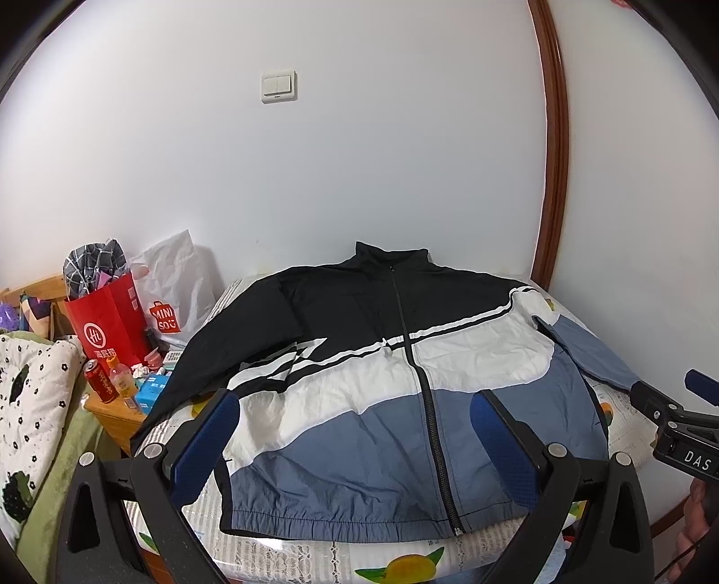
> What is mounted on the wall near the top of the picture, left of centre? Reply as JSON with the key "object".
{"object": "light switch"}
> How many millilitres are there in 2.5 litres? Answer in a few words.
2,500 millilitres
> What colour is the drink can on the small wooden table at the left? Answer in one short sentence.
The drink can is red.
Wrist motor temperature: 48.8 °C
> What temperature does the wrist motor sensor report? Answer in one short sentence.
The wrist motor temperature is 48.8 °C.
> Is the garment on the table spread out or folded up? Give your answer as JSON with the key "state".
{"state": "spread out"}
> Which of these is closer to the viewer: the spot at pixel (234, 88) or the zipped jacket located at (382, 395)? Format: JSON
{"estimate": "zipped jacket located at (382, 395)"}
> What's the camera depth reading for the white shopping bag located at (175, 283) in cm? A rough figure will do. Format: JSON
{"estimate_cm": 61}
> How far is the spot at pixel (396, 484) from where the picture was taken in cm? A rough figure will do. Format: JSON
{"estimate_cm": 23}
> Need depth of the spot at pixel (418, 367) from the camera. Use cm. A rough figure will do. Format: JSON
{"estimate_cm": 38}
